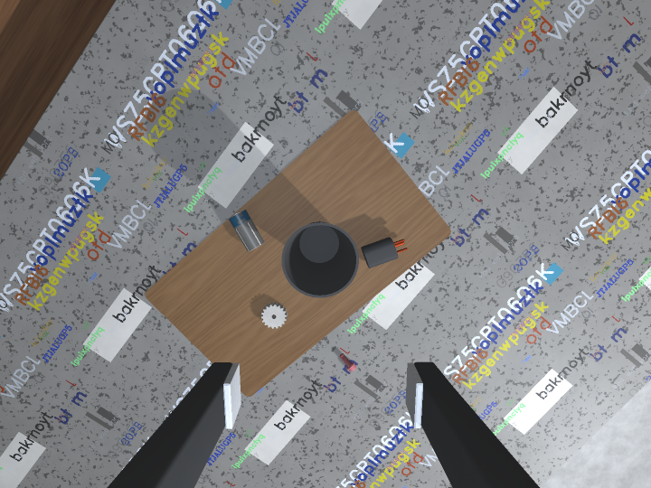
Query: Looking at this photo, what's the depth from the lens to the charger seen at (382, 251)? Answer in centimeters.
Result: approx. 48.8 cm
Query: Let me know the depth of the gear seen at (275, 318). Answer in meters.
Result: approx. 0.520 m
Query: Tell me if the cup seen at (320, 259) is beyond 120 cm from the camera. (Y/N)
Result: N
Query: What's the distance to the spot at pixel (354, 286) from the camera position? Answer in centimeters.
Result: approx. 52.6 cm
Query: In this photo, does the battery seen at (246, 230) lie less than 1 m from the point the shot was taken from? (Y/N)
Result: Y
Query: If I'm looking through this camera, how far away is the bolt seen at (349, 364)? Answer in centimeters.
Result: approx. 54.0 cm
